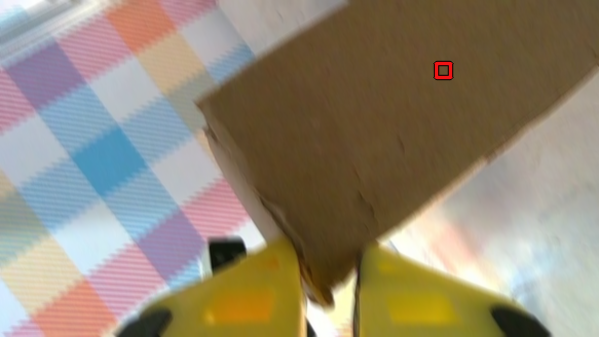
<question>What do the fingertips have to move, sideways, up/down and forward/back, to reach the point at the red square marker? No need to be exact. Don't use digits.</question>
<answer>three centimetres right; four centimetres up; three centimetres forward</answer>
